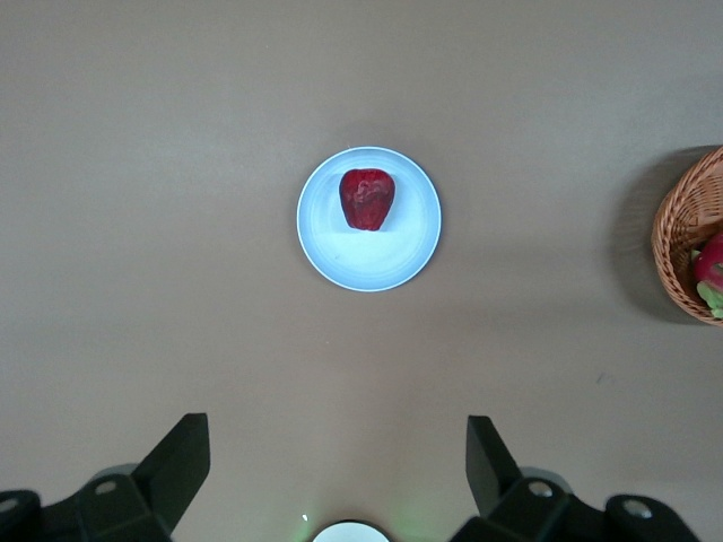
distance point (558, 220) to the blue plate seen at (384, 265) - 0.25 m.
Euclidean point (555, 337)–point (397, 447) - 0.30 m.
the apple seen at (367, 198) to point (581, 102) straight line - 0.32 m.
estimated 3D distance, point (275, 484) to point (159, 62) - 0.66 m.
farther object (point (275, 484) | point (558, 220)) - Point (275, 484).
